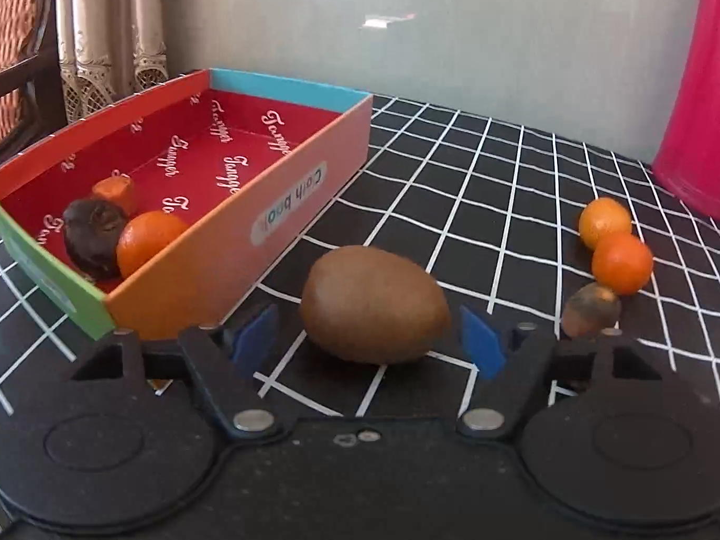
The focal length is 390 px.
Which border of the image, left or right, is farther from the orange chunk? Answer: right
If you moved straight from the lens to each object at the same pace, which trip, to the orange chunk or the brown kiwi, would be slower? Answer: the orange chunk
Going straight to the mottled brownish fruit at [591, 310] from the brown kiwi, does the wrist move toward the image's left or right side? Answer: right
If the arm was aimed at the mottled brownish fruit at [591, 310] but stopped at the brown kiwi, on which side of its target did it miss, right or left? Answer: left
